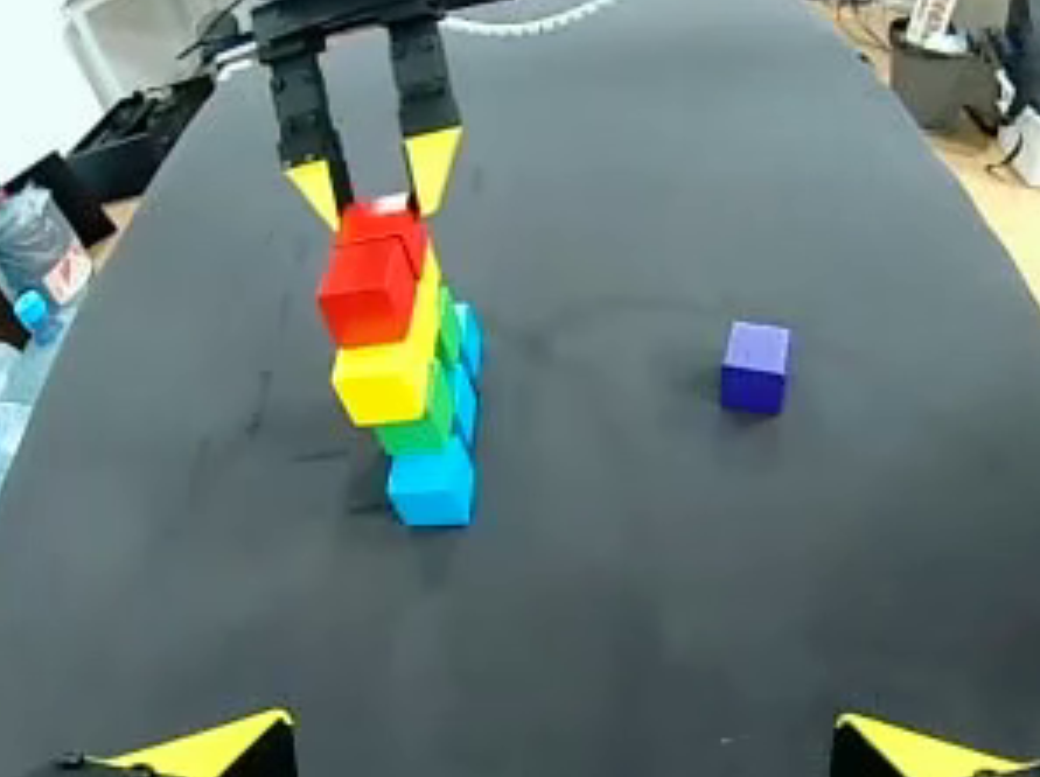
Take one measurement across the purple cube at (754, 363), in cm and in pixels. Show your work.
True size ≈ 4.2 cm
Opposite edges: (751, 410), (758, 322)
Apparent size = √((758 − 751)² + (410 − 322)²) = 88 px
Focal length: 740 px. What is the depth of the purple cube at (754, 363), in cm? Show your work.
Depth = focal length × true size / apparent size = 740 × 4.2 / 88 = 35.3 cm
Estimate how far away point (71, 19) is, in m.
2.054
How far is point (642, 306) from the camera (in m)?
0.405
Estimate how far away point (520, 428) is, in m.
0.367
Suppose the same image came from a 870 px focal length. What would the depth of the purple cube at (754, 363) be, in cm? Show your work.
Depth = focal length × true size / apparent size = 870 × 4.2 / 88 = 41.5 cm
